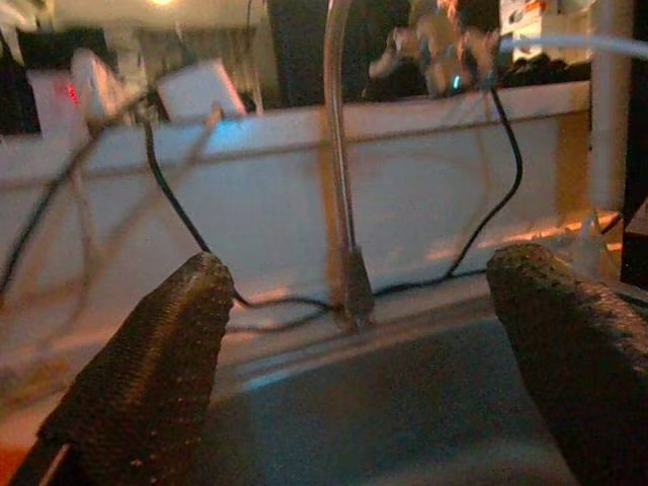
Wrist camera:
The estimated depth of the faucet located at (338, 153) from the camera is 39.2 cm.
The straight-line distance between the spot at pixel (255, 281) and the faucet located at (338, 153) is 16.2 cm.
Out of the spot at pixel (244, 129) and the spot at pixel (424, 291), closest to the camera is the spot at pixel (244, 129).
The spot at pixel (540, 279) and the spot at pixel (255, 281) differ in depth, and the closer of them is the spot at pixel (540, 279).
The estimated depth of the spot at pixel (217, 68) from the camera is 36.1 cm.
